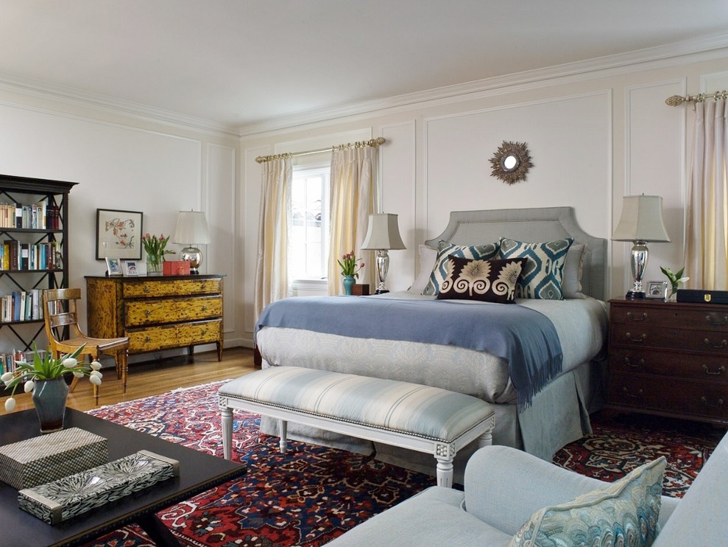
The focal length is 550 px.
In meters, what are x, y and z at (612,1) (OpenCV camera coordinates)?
(1.45, -1.59, 3.24)

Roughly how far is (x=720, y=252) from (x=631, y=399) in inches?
46.3

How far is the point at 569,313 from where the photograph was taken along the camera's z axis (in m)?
3.28

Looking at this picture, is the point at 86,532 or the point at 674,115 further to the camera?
the point at 674,115

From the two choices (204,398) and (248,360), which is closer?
(204,398)

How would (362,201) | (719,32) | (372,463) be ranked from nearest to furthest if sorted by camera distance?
(372,463)
(719,32)
(362,201)

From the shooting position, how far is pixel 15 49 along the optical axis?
13.3ft

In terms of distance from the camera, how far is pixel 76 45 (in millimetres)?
3968

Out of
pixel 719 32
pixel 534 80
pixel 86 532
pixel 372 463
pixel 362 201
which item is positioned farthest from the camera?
pixel 362 201

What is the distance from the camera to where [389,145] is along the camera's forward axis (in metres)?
5.33

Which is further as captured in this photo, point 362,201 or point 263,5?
point 362,201

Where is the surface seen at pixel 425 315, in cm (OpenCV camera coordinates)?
(32, 21, 283)

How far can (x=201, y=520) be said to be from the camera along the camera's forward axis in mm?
2250

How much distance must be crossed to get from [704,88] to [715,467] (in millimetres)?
4016

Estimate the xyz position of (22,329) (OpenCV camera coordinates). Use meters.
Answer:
(-2.90, 0.47, 4.70)

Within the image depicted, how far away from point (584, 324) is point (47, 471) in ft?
9.47

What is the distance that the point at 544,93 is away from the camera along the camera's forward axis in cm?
449

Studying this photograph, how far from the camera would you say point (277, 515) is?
228 cm

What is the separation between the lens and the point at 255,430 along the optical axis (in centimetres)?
343

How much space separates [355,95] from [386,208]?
1.09 metres

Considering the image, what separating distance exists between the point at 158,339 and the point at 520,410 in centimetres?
374

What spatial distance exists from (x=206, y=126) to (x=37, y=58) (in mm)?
2069

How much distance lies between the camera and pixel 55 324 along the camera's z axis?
14.7 feet
